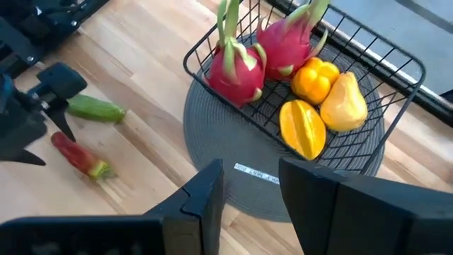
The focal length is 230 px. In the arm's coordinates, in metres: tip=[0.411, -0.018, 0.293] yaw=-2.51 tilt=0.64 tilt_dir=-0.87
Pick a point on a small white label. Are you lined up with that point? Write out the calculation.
Small white label: at (256, 173)
Where the gripper would land if it went straight down: (246, 186)
Error right in the image ≈ 0.017 m
Error up in the image ≈ 0.022 m
Image right, in the arm's axes = (cos(yaw), sin(yaw)) = (cos(-2.51), sin(-2.51)) = (-0.807, -0.590)
Image up, in the arm's axes = (-sin(yaw), cos(yaw)) = (0.590, -0.807)
Move = error right · image right + error up · image up = 0.017 · (-0.807, -0.590) + 0.022 · (0.590, -0.807) = (-0.001, -0.028) m
Target = tip + move = (0.411, -0.018) + (-0.001, -0.028) = (0.410, -0.046) m
Distance to move = √((-0.001)² + (-0.028)²) = 0.028 m
Lined up (within 0.02 m)? 0.028 ≥ 0.02, so no
